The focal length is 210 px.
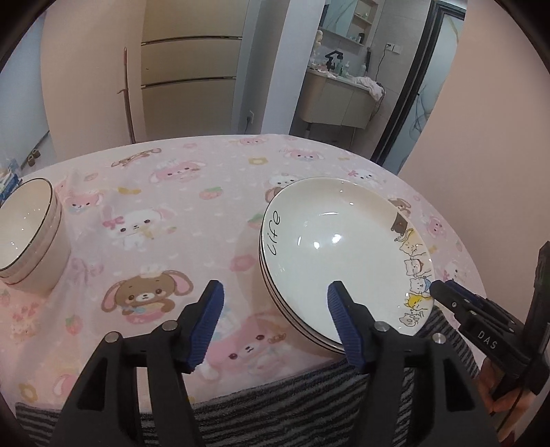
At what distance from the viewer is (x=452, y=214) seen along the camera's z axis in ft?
1.448

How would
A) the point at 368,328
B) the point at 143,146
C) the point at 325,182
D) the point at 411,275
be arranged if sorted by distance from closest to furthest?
the point at 368,328
the point at 411,275
the point at 325,182
the point at 143,146

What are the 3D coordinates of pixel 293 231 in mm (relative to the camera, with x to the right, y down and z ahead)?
(21, 2, 229)

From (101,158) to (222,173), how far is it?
255 millimetres

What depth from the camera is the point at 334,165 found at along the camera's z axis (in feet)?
1.307

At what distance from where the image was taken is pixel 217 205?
265 millimetres

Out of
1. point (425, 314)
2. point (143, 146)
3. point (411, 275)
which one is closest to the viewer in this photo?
point (425, 314)

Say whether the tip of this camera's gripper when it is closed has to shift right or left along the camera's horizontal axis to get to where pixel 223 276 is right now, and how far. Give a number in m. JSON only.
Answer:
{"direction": "left", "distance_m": 0.049}

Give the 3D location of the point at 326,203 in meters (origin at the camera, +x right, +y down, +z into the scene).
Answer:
(0.067, -0.034, 0.262)

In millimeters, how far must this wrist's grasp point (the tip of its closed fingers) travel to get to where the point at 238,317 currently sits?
72

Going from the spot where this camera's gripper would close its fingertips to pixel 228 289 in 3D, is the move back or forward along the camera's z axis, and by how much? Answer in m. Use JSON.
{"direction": "forward", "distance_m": 0.064}

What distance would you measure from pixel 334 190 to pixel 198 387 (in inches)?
10.28

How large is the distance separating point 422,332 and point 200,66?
4.090 ft

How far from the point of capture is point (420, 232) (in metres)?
0.320

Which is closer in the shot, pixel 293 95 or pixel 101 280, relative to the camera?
pixel 101 280

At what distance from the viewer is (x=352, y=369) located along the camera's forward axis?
14.0cm

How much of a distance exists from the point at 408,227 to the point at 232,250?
8.67 inches

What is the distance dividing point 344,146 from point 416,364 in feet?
8.075

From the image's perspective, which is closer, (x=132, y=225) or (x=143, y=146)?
(x=132, y=225)

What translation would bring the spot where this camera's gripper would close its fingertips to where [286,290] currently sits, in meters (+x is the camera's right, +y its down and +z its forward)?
(0.011, 0.018, 0.051)

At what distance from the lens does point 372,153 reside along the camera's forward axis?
1901 mm

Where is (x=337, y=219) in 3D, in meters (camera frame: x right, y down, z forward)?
(0.081, -0.014, 0.263)

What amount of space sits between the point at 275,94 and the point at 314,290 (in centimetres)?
134.8

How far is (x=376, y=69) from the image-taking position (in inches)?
57.51

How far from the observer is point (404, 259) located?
0.734 ft

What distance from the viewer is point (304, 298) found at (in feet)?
0.622

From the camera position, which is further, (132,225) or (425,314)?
(132,225)
